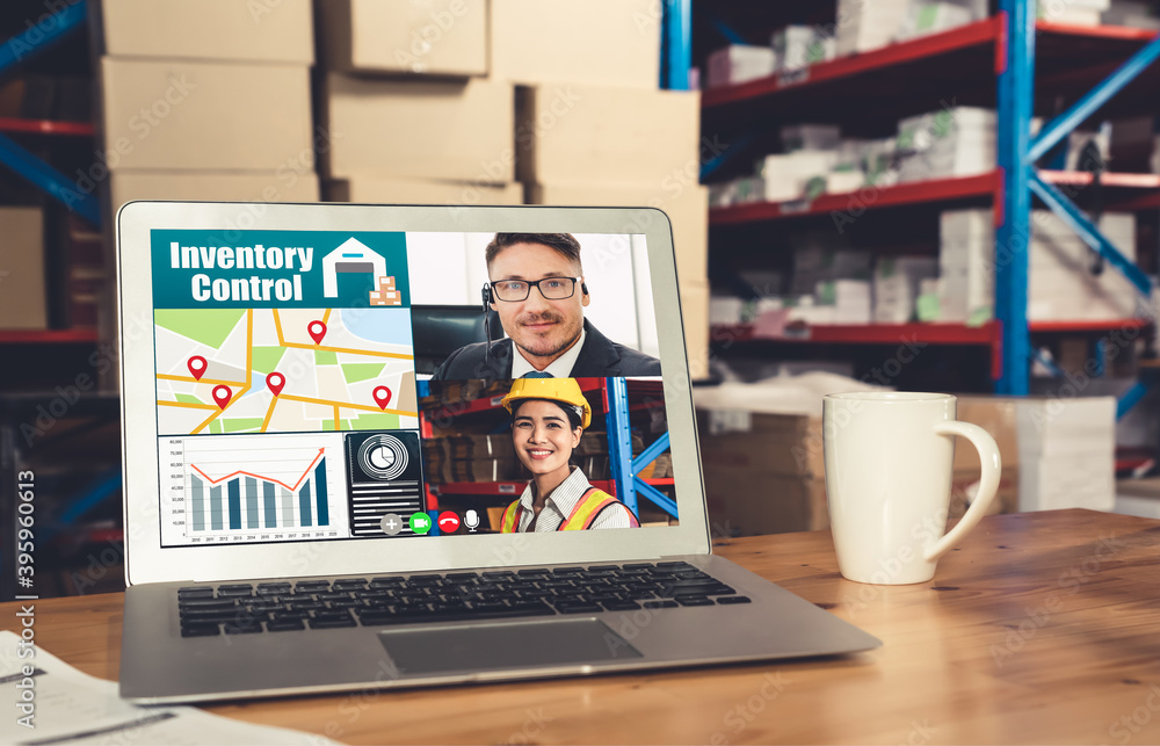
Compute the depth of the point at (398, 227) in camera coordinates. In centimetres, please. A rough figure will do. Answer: 82
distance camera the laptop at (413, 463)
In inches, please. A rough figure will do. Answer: 31
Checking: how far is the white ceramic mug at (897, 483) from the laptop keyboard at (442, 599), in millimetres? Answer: 236
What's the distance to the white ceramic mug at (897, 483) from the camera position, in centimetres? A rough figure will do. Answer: 79
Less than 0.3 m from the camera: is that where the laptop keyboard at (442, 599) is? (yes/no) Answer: No
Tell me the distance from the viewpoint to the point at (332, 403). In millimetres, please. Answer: 799
